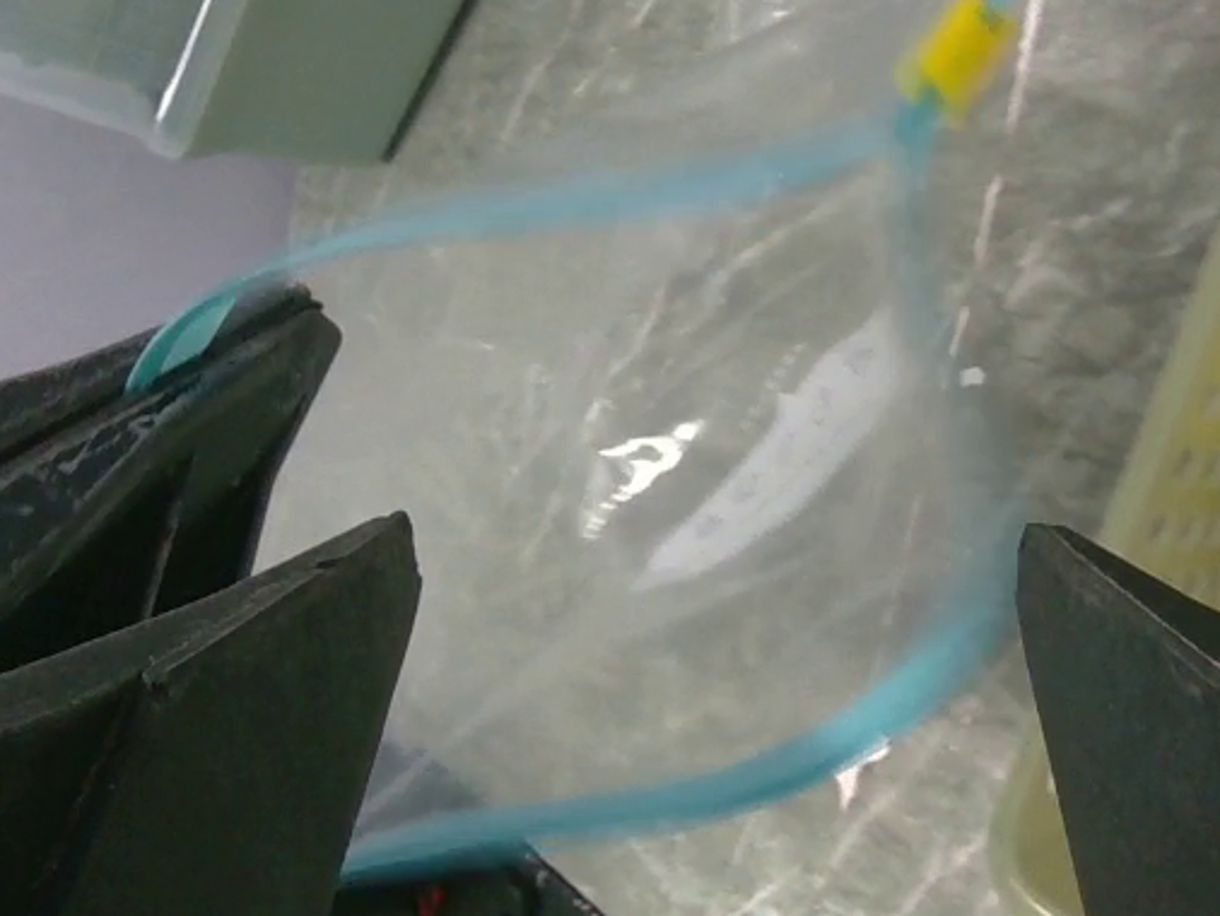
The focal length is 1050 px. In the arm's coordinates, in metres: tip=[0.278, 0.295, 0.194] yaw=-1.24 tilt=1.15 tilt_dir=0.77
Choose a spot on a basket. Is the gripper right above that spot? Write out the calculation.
Basket: at (1201, 517)
Where the gripper would land: (1206, 540)
Error right in the picture ≈ 0.019 m
Error up in the picture ≈ 0.006 m
Picture right, in the arm's axes = (cos(yaw), sin(yaw)) = (cos(-1.24), sin(-1.24)) = (0.325, -0.946)
Picture up, in the arm's axes = (-sin(yaw), cos(yaw)) = (0.946, 0.325)
Move = error right × picture right + error up × picture up = 0.019 × (0.325, -0.946) + 0.006 × (0.946, 0.325) = (0.012, -0.016) m
New position = tip + move = (0.278, 0.295) + (0.012, -0.016) = (0.290, 0.279) m
Length of the move = √(0.012² + (-0.016)²) = 0.02000 m
Lined up (within 0.02 m)? 0.02000 ≥ 0.02, so no
